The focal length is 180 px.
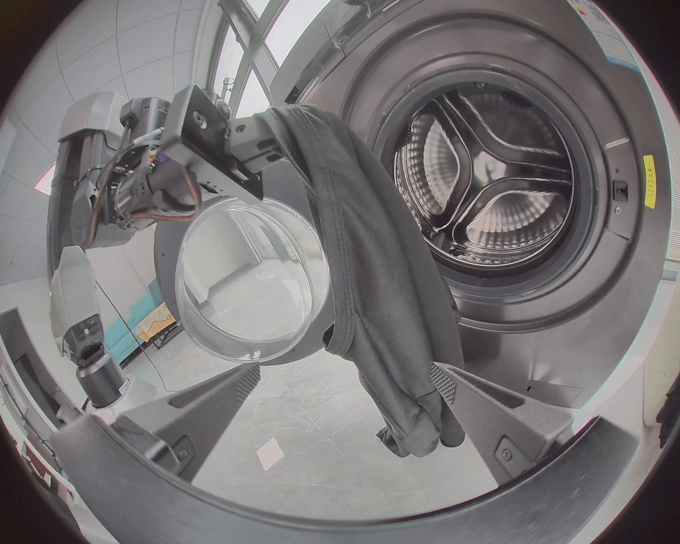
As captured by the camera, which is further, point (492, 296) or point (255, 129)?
point (492, 296)

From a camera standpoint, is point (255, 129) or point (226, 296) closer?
point (255, 129)

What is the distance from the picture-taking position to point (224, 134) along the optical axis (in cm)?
9.5

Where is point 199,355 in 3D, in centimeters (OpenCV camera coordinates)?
(-101.6, 60.2, 105.2)

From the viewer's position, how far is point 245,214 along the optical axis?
27.8 cm

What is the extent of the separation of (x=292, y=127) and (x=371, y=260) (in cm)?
9.4

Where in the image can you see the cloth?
(374,284)

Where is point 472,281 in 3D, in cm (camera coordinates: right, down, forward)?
(23.1, 1.7, 28.0)

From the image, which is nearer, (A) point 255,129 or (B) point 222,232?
(A) point 255,129

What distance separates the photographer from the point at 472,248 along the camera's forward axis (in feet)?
1.553

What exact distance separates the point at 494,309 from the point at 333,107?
0.421m

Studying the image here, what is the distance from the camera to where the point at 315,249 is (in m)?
0.320

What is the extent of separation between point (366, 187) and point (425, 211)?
0.531 meters

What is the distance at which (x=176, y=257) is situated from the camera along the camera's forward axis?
0.281 meters

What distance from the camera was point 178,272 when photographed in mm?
281

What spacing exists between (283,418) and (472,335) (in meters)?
0.619

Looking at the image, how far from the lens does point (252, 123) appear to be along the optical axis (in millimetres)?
93

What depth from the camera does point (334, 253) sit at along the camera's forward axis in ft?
0.328
